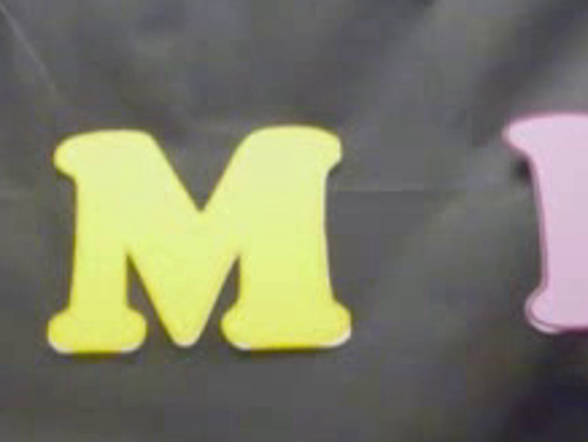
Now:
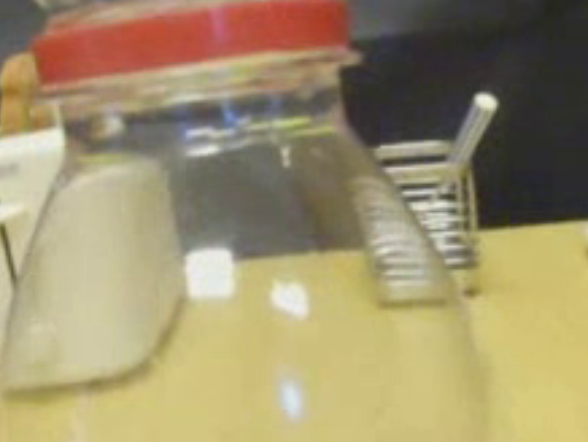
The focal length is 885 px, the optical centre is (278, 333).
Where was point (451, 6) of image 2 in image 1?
out of view
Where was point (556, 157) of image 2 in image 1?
out of view
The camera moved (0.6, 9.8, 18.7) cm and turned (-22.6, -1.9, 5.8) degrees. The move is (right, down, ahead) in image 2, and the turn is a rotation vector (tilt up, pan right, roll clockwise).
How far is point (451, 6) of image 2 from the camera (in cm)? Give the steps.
Match in image 1: out of view, so can't triangulate
Estimated depth ≈ 76.1 cm
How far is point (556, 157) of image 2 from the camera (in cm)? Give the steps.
Match in image 1: out of view, so can't triangulate
Estimated depth ≈ 80.7 cm
